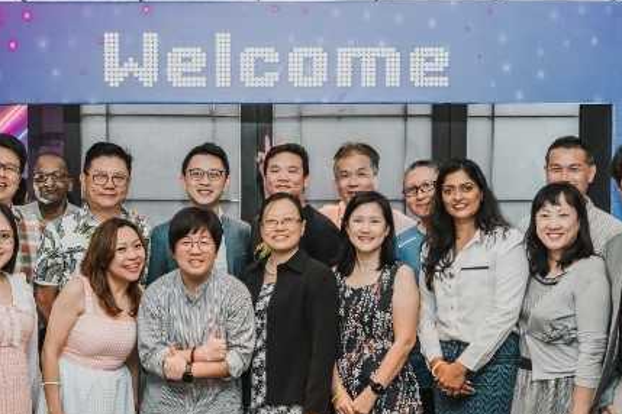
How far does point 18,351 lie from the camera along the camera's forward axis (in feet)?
11.2

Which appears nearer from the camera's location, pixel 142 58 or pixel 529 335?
pixel 529 335

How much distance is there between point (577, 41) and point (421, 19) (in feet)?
2.66

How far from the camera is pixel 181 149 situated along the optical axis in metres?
7.81

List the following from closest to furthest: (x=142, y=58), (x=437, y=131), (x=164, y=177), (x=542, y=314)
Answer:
(x=542, y=314) < (x=142, y=58) < (x=437, y=131) < (x=164, y=177)

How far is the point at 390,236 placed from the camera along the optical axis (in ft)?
12.3

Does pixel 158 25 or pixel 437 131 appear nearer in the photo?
pixel 158 25

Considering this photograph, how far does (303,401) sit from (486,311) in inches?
30.9

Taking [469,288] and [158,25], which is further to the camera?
[158,25]

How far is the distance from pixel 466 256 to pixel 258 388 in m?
0.96

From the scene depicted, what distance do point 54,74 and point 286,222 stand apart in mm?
1848

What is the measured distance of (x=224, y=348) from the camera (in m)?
3.62

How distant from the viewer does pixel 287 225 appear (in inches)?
144

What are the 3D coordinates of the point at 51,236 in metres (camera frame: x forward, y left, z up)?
(4.15, 1.15, -0.13)

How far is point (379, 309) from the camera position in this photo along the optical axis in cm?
368

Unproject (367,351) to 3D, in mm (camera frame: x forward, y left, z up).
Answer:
(3699, -222, -567)

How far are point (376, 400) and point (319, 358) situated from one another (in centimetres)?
28

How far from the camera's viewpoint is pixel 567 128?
803cm

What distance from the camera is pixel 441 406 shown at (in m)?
3.74

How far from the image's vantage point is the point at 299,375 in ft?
12.0

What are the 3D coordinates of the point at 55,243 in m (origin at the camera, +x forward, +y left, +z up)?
(4.12, 1.13, -0.16)

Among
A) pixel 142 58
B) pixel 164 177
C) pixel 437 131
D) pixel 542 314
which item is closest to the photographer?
pixel 542 314

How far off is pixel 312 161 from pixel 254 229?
3.63 meters
